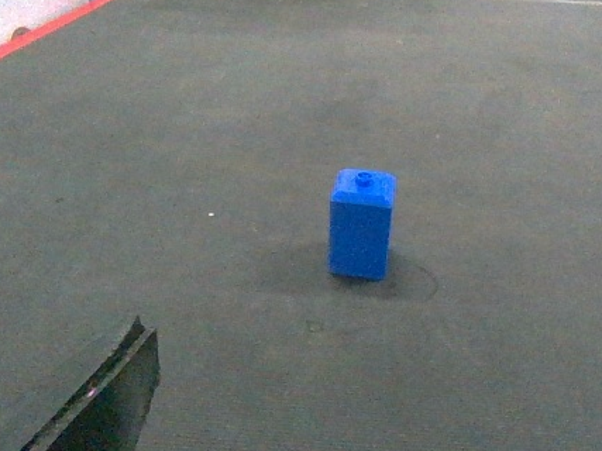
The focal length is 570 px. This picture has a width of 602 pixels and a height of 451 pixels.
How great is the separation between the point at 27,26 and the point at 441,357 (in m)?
0.981

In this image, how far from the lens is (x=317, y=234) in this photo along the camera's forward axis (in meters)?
0.493

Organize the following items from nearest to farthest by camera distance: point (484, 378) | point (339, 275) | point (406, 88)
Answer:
point (484, 378)
point (339, 275)
point (406, 88)

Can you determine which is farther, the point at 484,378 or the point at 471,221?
the point at 471,221

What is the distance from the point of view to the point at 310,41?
1000mm

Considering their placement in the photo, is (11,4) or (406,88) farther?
(11,4)

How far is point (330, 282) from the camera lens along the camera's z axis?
43.9 cm

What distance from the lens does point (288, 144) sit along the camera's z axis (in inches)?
25.46

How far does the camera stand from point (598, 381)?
14.01 inches

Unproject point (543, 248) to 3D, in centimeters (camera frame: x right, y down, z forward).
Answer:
(20.7, 2.0, 47.4)

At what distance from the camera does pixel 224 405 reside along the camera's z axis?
13.72 inches

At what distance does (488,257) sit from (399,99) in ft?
1.202

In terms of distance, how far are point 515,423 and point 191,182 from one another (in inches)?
14.59

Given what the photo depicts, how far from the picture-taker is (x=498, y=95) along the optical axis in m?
0.795

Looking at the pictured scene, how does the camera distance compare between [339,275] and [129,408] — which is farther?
[339,275]

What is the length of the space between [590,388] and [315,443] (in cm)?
17.7

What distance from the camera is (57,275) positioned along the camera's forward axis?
1.481ft

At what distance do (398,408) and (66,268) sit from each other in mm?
275

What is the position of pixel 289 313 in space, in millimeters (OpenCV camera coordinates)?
(-8, 62, 411)

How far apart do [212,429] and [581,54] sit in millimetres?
949

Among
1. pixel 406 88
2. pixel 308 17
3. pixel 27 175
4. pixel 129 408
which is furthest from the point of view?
pixel 308 17

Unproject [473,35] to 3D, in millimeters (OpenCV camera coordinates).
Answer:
(332, -367, 1062)

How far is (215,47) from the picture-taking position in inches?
37.97
